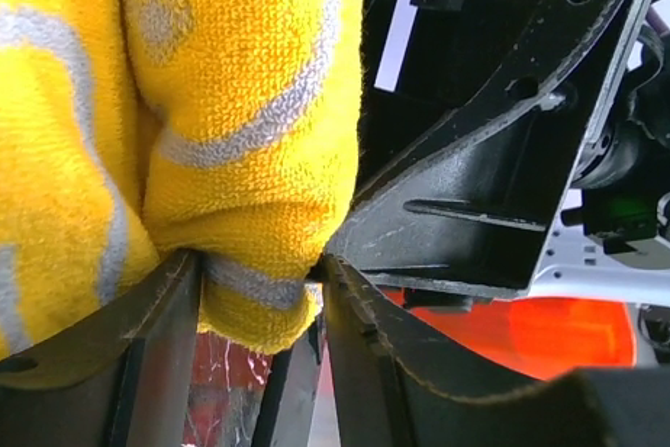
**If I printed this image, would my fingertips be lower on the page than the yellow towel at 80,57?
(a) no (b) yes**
b

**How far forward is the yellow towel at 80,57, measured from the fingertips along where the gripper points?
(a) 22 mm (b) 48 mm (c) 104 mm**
a

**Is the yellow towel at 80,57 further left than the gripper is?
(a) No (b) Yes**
b

